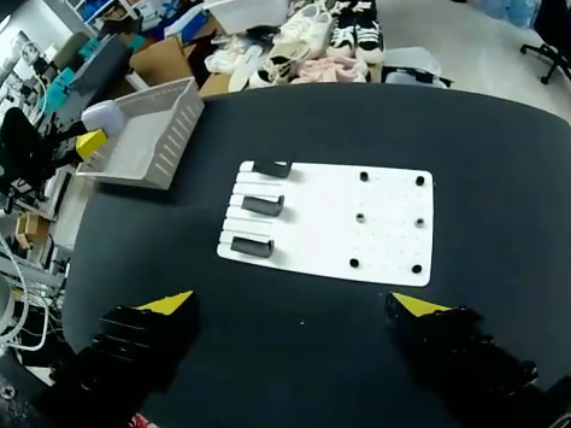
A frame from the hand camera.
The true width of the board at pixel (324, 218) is 6.2 in.
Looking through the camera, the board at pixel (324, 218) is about 13.5 in away.
